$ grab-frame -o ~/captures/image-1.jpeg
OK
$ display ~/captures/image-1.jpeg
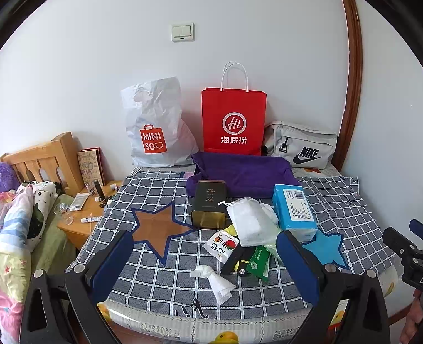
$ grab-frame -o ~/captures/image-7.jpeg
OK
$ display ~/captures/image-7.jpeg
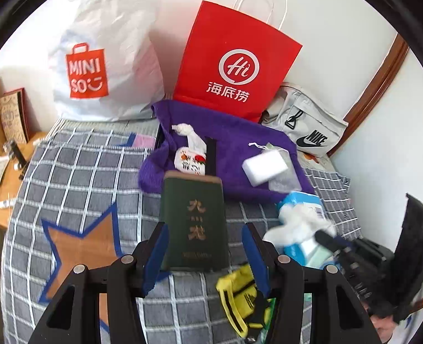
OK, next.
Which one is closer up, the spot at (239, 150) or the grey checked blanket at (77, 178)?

The grey checked blanket at (77, 178).

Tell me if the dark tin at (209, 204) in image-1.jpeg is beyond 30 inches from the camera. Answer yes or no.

No.

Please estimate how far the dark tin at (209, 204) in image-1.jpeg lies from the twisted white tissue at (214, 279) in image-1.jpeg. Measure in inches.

Approximately 6.7 inches.

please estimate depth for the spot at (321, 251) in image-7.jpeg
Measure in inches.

Approximately 6.4 inches.

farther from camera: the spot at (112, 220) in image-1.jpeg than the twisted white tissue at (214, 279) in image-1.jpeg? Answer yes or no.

Yes.

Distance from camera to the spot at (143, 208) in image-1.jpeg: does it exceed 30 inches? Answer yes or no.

No.

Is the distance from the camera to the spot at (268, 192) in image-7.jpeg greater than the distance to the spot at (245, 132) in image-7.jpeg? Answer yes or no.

No.

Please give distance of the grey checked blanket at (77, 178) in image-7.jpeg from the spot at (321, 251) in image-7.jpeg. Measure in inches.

Approximately 14.4 inches.

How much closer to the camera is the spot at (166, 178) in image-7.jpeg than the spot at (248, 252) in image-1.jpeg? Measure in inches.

4.4 inches.

